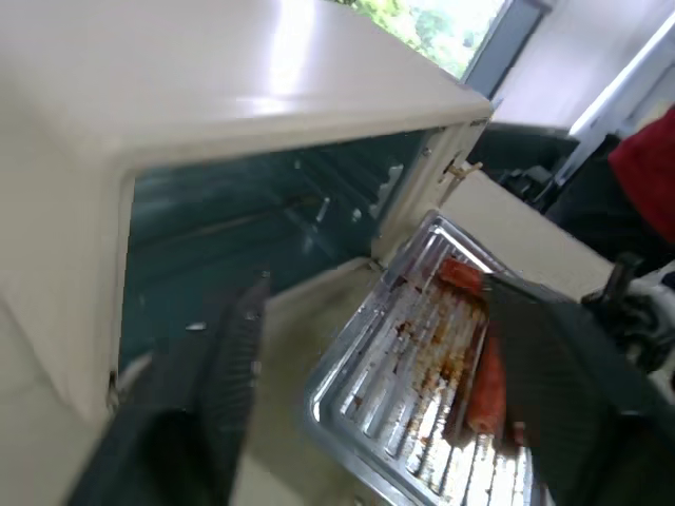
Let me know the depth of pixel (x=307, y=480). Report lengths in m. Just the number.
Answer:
0.258
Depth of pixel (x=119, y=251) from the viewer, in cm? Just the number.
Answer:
15.4
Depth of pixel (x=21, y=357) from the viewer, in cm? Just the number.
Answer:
23.7
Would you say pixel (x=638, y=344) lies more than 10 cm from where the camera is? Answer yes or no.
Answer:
Yes.
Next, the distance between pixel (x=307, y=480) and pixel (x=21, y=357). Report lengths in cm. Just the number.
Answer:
18.3
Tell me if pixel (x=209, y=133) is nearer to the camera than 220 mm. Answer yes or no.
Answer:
Yes.
